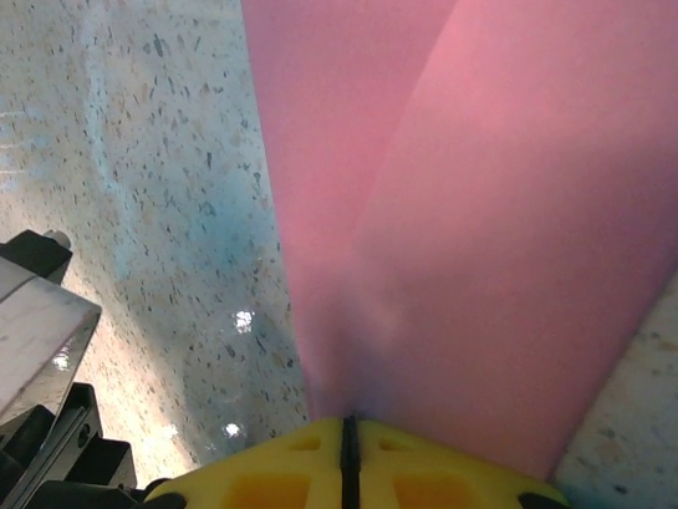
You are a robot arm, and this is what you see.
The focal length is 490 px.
the spot at pixel column 467, row 243 vs the spot at pixel column 107, row 5 nearer - the spot at pixel column 467, row 243
line length the spot at pixel column 103, row 198 to the creased pink paper at column 504, row 208 - 5.6 inches
farther object (the creased pink paper at column 504, row 208 | the spot at pixel column 232, row 215) - the spot at pixel column 232, row 215
the spot at pixel column 334, row 351 camera distance - 3.6 inches
the spot at pixel column 103, row 198 distance to camera - 6.4 inches
greater camera distance (the spot at pixel column 47, row 202, the spot at pixel column 138, row 249) - the spot at pixel column 47, row 202
